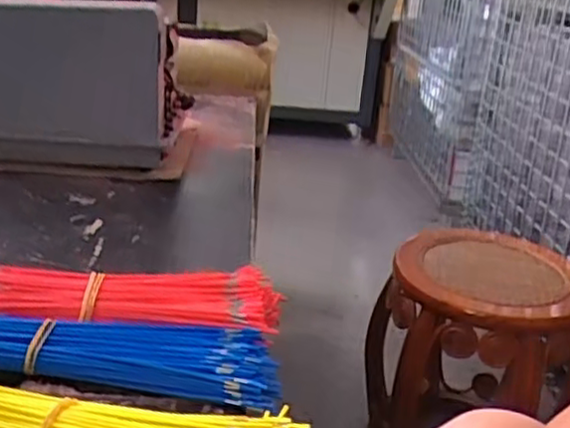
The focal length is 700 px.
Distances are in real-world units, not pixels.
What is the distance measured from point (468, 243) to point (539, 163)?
25.6cm

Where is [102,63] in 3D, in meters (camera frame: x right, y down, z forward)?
(-0.217, -0.179, 0.846)

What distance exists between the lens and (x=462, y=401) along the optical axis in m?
1.36

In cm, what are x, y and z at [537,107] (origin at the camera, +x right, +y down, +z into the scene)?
(47.9, -20.0, 132.1)

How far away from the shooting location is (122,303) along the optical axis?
0.55 m

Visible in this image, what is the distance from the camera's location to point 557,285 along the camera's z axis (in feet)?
3.55

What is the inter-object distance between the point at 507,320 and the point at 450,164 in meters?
1.08

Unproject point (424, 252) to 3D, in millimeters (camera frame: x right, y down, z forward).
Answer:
(224, 62, 1117)

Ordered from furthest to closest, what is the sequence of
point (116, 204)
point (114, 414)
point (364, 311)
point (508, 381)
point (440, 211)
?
point (440, 211) → point (364, 311) → point (508, 381) → point (116, 204) → point (114, 414)

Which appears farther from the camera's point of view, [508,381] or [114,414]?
[508,381]

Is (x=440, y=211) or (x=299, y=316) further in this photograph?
(x=440, y=211)

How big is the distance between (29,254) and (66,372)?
8.81 inches

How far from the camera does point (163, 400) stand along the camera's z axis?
0.48 meters

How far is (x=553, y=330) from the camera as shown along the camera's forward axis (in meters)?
1.01

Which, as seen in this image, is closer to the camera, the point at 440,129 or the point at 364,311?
the point at 364,311

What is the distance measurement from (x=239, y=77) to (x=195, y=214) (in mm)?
628

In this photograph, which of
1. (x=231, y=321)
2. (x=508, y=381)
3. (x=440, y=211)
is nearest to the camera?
(x=231, y=321)

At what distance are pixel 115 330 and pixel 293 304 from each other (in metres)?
1.37

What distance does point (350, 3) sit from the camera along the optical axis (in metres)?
2.55

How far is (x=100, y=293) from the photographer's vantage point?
0.55 m

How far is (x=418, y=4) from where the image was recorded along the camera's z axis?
2.50 metres

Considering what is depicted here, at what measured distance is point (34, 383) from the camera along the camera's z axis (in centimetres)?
48.4

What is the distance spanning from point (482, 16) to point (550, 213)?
802mm
